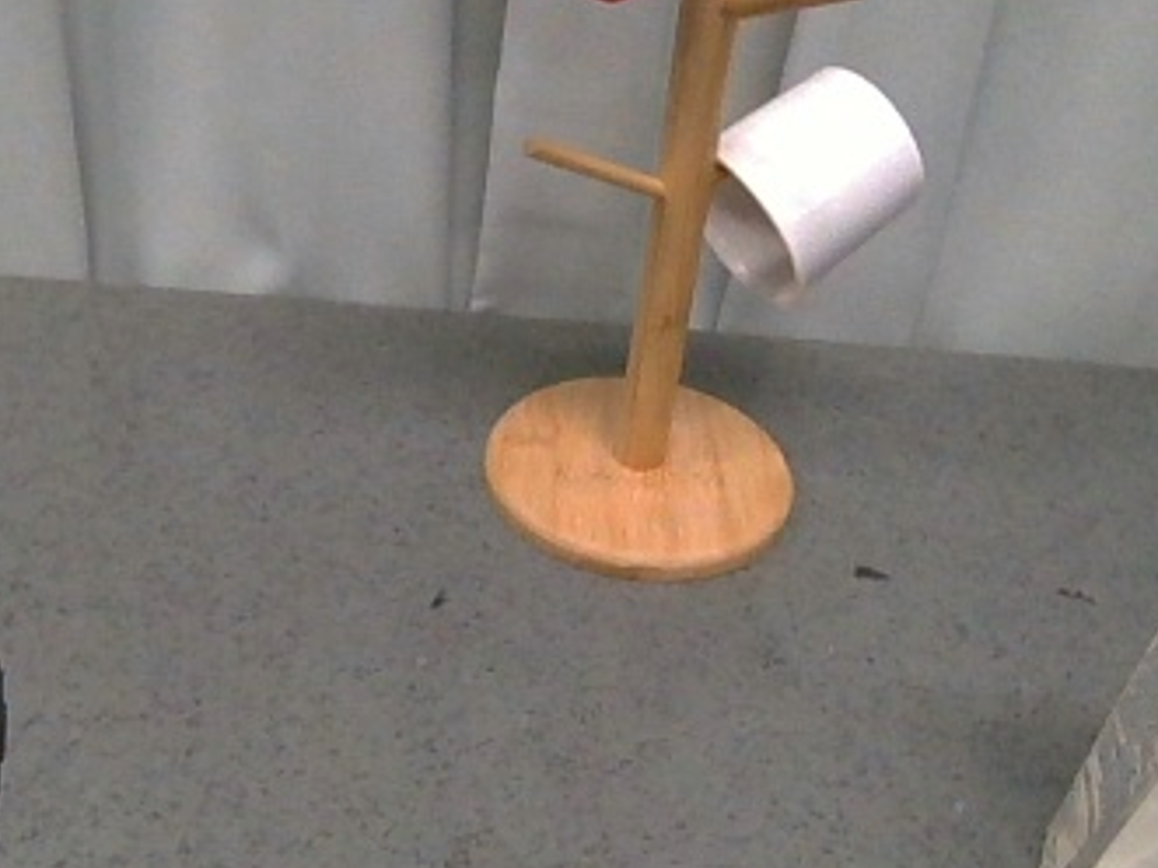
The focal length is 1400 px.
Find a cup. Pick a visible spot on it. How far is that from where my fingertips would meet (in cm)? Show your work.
Where the fingertips would meet: at (588, 684), depth ≈ 10.2 cm
Cup: at (823, 162), depth ≈ 51.1 cm
Forward = object depth − fingertip depth = 51.1 − 10.2 = 40.9 cm
Right of the fingertips ≈ 12.8 cm
Down from the fingertips ≈ -11.6 cm
Total distance = √(forward² + right² + down²) = √(40.9² + 12.8² + (-11.6)²) = 44.4 cm
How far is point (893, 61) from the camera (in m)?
0.63
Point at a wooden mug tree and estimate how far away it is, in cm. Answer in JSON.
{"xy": [631, 474], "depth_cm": 58.6}
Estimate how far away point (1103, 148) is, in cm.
65.4
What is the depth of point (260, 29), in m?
0.65
